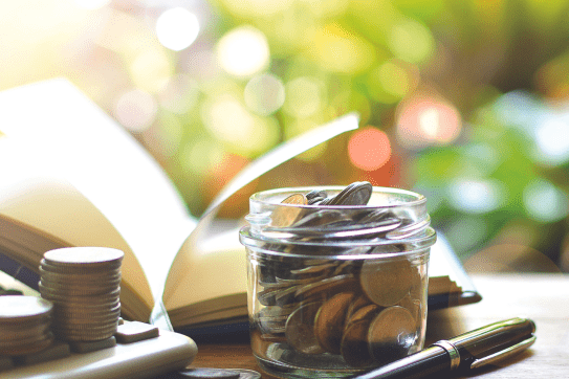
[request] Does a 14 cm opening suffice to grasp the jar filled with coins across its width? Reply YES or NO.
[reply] YES.
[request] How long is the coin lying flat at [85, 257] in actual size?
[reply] 2.7 cm.
